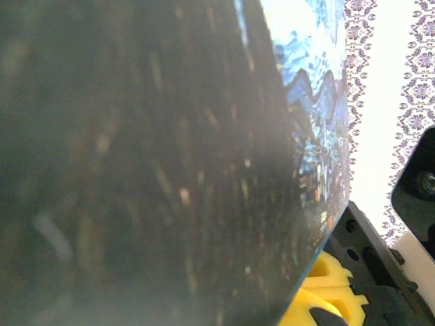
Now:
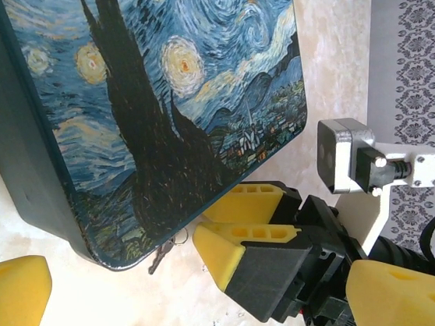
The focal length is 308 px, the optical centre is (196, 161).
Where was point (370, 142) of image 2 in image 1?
moved
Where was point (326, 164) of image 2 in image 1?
moved
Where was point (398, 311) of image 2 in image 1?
on the gripper
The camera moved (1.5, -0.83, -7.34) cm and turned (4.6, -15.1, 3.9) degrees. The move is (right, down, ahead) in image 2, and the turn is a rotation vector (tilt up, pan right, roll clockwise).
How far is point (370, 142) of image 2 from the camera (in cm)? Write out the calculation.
Match in image 1: it moved, so can't triangulate
Depth ~ 17.1 cm
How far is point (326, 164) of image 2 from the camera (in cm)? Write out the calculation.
Match in image 1: it moved, so can't triangulate
Depth ~ 19.3 cm
